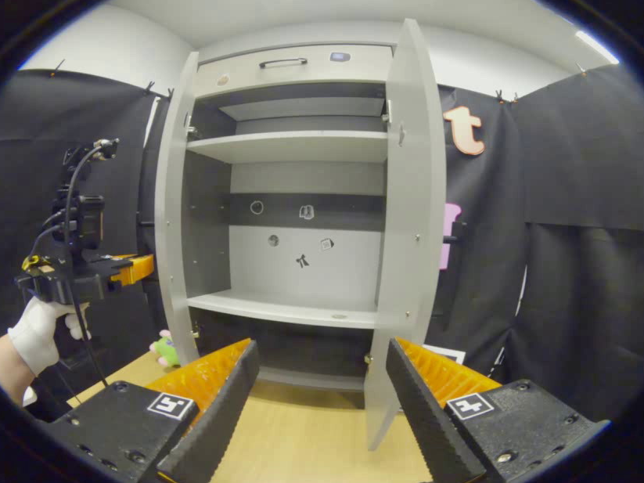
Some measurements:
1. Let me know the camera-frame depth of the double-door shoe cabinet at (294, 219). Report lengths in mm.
334 millimetres
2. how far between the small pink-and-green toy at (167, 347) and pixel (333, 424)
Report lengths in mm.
225 millimetres
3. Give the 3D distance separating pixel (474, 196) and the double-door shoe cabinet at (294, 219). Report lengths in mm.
289 millimetres
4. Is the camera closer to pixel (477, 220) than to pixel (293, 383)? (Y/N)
N
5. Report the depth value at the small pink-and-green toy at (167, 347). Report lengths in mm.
242 millimetres
